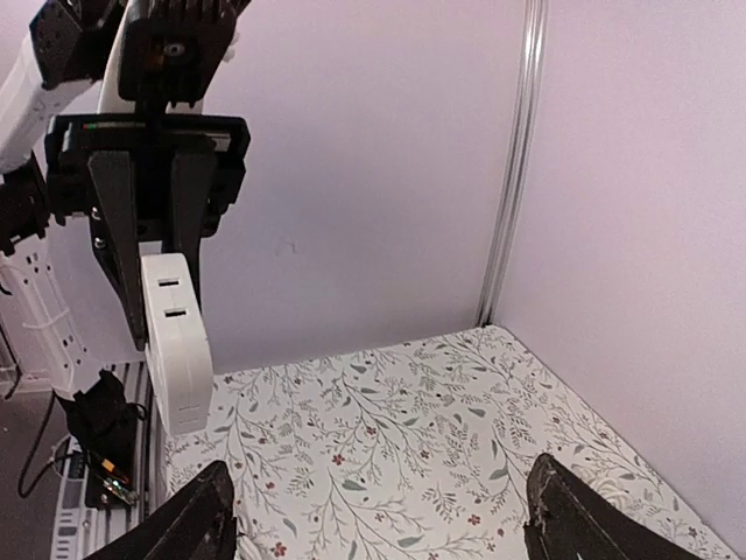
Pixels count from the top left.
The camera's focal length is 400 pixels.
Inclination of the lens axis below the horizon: 27°
